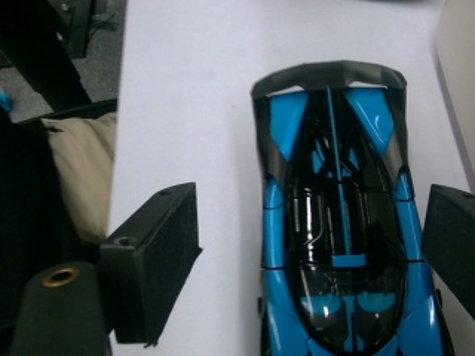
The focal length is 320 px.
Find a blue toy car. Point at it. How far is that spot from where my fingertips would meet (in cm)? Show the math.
Where the fingertips would meet: pixel (304, 196), depth ≈ 11.2 cm
Blue toy car: pixel (339, 238), depth ≈ 12.1 cm
Ahead = object depth − fingertip depth = 12.1 − 11.2 = 0.9 cm
Right of the fingertips ≈ 1.4 cm
Down from the fingertips ≈ 1.6 cm
Straight-line distance = √(ahead² + right² + down²) = √(0.9² + 1.4² + 1.6²) = 2.3 cm
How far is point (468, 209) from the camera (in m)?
0.07
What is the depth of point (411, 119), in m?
0.17
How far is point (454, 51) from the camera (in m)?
0.16
